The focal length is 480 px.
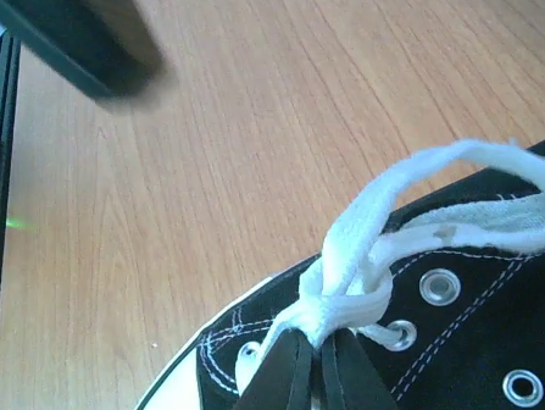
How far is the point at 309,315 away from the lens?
0.086 metres

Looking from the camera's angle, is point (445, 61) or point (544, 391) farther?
point (445, 61)

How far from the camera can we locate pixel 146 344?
0.828 ft

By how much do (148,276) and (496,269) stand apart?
199mm

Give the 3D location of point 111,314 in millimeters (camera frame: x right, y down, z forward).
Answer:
(-90, 61, 279)

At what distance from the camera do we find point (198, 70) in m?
0.309

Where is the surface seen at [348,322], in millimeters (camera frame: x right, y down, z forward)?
(14, 21, 87)

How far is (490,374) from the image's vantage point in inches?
4.53

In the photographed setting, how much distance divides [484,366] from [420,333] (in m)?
0.017

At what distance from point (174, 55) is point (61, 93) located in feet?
0.502

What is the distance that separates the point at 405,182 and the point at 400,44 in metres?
0.145

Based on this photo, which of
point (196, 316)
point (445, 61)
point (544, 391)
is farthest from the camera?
point (196, 316)

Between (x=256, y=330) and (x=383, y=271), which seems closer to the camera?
(x=383, y=271)

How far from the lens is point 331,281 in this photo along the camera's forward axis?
0.290 feet

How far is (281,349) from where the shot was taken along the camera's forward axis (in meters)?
0.081

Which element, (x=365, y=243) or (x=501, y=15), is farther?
(x=501, y=15)

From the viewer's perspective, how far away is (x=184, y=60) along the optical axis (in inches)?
12.72

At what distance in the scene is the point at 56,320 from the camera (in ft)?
1.024

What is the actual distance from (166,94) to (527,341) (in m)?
0.270

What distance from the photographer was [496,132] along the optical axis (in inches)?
6.73

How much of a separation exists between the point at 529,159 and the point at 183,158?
0.214 metres

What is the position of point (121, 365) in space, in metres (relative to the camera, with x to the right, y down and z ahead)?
(-0.078, 0.084, 0.259)

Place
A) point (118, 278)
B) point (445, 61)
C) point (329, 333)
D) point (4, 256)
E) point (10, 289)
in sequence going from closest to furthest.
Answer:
1. point (329, 333)
2. point (445, 61)
3. point (118, 278)
4. point (10, 289)
5. point (4, 256)
